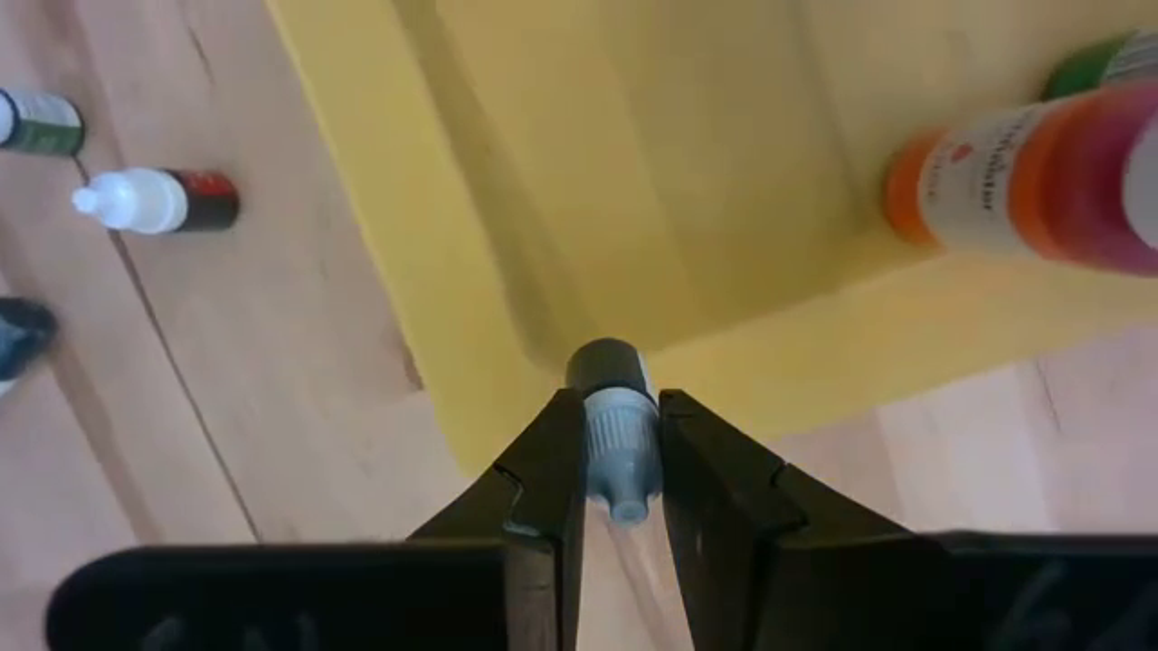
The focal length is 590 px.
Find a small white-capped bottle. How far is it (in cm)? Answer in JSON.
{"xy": [142, 199], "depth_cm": 15.4}
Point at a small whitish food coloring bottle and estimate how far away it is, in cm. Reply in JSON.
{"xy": [42, 125], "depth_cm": 17.5}
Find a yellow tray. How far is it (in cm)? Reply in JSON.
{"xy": [612, 154], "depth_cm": 17.9}
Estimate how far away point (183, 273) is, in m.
0.196
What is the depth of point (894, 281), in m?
0.179
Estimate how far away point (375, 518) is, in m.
0.207
